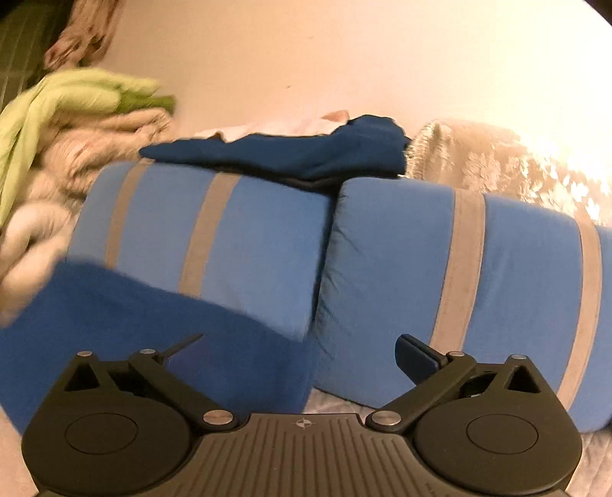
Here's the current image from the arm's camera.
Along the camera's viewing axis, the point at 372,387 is 37.6 centimeters out.
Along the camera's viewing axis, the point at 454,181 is 43.8 centimeters out.
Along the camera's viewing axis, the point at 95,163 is 55.6 centimeters out.
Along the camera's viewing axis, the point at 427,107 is 56.5 centimeters out.
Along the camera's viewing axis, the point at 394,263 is 36.7 centimeters out.
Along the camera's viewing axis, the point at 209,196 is 46.2 centimeters out.
